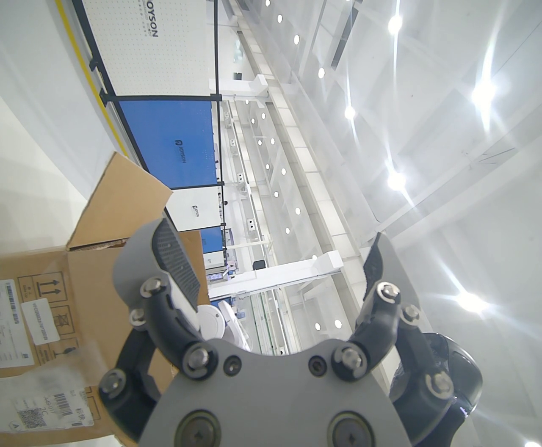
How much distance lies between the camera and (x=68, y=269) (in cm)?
20.4

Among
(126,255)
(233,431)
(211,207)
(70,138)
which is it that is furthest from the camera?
(211,207)

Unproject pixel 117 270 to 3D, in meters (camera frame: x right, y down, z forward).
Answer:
(-0.066, 0.020, 0.082)

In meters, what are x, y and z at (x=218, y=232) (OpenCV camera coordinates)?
(-1.323, 0.198, 4.605)

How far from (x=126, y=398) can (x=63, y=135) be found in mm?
2022

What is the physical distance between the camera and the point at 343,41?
5.306 meters

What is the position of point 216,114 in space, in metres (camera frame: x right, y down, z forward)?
(-0.718, -1.282, 2.347)

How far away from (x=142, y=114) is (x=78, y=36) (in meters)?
0.787

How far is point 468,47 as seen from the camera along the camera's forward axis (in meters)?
2.989

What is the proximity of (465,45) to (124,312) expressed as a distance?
543.6 cm

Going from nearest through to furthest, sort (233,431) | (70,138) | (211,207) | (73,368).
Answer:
(233,431) → (73,368) → (70,138) → (211,207)

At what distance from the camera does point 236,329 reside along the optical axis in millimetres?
370

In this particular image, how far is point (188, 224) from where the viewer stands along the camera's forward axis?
4137 millimetres

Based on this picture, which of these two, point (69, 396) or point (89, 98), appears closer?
point (69, 396)

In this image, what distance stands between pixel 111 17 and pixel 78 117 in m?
0.858

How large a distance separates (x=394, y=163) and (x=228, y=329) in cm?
524.8

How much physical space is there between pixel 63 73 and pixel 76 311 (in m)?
2.119

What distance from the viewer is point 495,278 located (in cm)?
308.4

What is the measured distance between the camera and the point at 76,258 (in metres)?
0.209

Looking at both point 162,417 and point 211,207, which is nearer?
point 162,417

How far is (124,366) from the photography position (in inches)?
2.75

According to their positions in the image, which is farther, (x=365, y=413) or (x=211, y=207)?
(x=211, y=207)

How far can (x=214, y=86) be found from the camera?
209.4 cm
